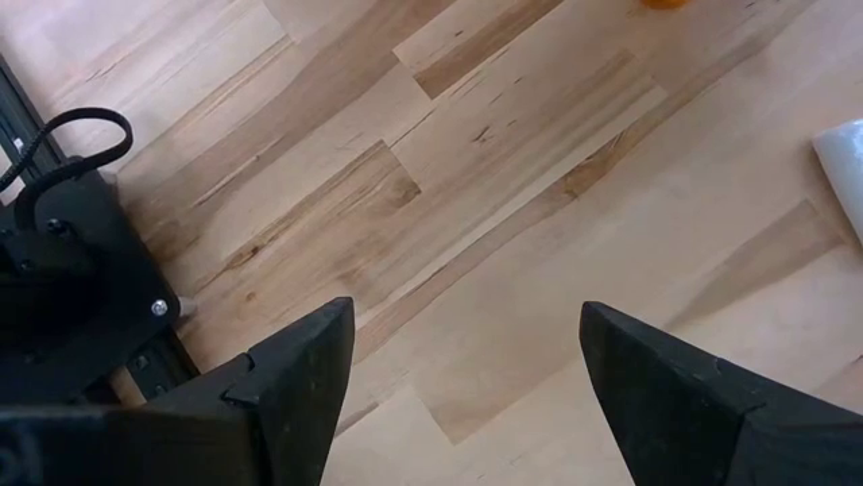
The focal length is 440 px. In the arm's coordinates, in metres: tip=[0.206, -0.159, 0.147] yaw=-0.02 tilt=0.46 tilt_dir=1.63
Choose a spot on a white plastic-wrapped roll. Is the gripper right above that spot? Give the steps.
White plastic-wrapped roll: at (840, 141)
Spot straight below the gripper: (462, 307)
Gap right in the picture ≈ 0.203 m
Gap up in the picture ≈ 0.087 m
Picture right, in the arm's axes = (cos(yaw), sin(yaw)) = (cos(-0.02), sin(-0.02)) = (1.000, -0.020)
Picture up, in the arm's axes = (-sin(yaw), cos(yaw)) = (0.020, 1.000)
Move = gap right × picture right + gap up × picture up = 0.203 × (1.000, -0.020) + 0.087 × (0.020, 1.000) = (0.205, 0.083) m
Target = tip + move = (0.206, -0.159) + (0.205, 0.083) = (0.411, -0.076) m
Length of the move = √(0.205² + 0.083²) = 0.221 m
Lined up (within 0.02 m)? 0.221 ≥ 0.02, so no
